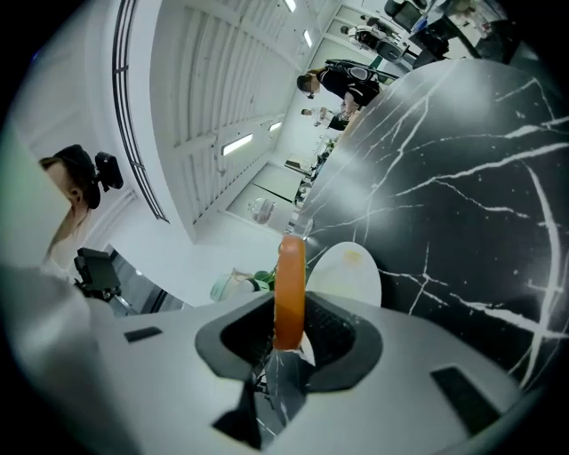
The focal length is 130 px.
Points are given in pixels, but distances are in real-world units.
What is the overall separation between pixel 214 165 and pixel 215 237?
165.9 cm

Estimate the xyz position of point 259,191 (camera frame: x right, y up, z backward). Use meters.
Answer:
(-0.958, 1.174, -4.411)

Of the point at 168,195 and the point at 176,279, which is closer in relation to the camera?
the point at 168,195

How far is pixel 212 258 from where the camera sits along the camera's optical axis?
2690 mm

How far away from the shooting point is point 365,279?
11.3cm

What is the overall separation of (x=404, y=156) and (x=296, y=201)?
468.4 cm

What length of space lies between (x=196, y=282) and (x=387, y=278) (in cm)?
318.7

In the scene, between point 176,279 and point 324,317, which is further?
point 176,279

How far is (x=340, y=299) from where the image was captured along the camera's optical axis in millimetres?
82

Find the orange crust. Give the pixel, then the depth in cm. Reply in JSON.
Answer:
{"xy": [291, 289], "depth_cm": 9.5}

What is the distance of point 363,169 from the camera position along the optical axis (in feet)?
0.706

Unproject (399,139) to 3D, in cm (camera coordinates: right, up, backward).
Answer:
(15.5, 12.0, -13.3)

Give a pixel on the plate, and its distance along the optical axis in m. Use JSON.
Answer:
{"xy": [346, 275], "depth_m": 0.149}

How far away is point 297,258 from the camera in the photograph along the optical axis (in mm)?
105

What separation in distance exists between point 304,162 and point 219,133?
392.3 cm

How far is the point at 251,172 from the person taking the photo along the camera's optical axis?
4430mm

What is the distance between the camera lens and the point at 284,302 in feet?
0.297

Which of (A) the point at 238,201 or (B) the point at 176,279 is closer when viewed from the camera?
(B) the point at 176,279

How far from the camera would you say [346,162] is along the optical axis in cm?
31.4
